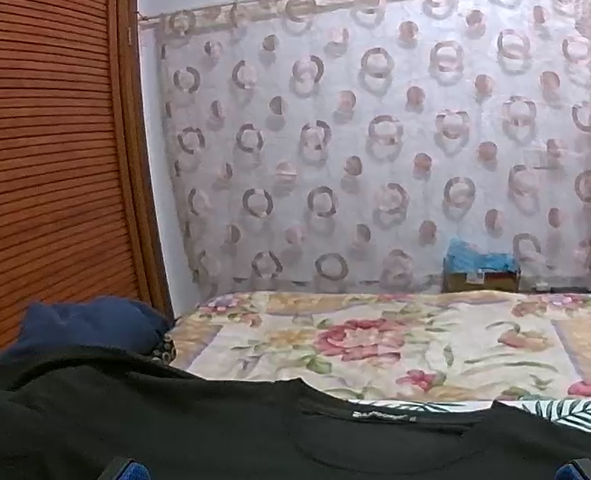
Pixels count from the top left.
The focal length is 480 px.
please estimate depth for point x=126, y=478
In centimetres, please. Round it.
approx. 10 cm
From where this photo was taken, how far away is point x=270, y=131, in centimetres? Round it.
approx. 223 cm
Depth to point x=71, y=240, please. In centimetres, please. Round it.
approx. 117 cm
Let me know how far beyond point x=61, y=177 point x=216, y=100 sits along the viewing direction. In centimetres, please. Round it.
approx. 112 cm
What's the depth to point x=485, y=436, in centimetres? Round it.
approx. 34 cm
